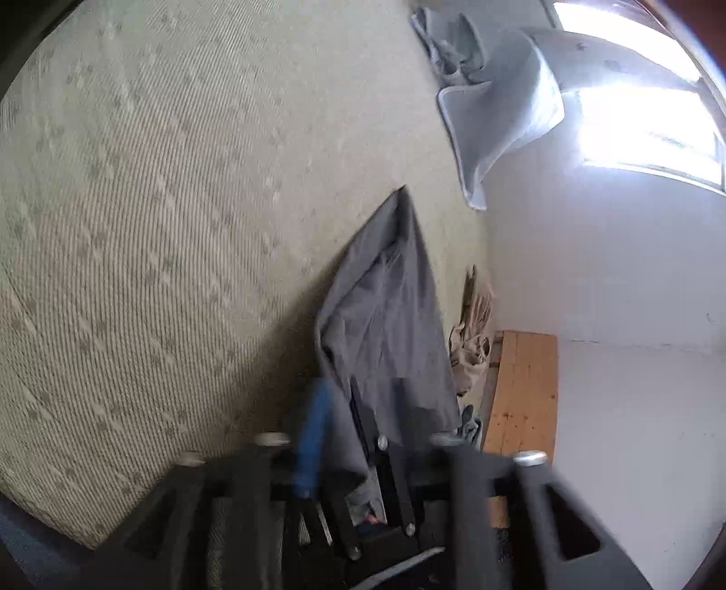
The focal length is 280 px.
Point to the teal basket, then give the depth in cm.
Not in view

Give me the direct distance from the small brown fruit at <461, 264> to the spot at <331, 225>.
Not found

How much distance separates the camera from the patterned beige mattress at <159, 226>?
Approximately 7.9 cm

